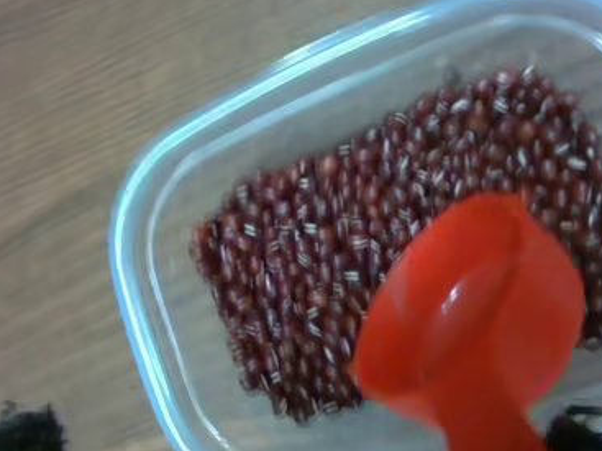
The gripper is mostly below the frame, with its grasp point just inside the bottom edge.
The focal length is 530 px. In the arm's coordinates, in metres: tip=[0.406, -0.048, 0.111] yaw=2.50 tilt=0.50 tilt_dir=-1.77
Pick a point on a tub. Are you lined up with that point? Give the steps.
Tub: pixel (138, 232)
Going straight down, the gripper lands at: (374, 341)
Gap right in the image ~ -0.063 m
Gap up in the image ~ 0.041 m
Image right, in the arm's axes = (cos(yaw), sin(yaw)) = (cos(2.50), sin(2.50)) = (-0.801, 0.598)
Image up, in the arm's axes = (-sin(yaw), cos(yaw)) = (-0.598, -0.801)
Move = gap right * image right + gap up * image up = -0.063 * (-0.801, 0.598) + 0.041 * (-0.598, -0.801) = (0.026, -0.071) m
New position = tip + move = (0.406, -0.048) + (0.026, -0.071) = (0.432, -0.119) m
Distance to move = sqrt(0.026**2 + (-0.071)**2) = 0.076 m
Lined up (within 0.02 m)? 0.076 >= 0.02, so no
